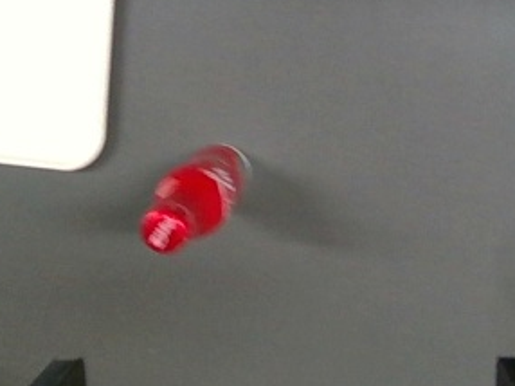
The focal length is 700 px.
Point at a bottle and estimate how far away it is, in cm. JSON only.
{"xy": [197, 195], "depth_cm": 46.2}
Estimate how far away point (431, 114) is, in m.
0.591
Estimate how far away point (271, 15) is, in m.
0.582
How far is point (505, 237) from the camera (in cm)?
60.4
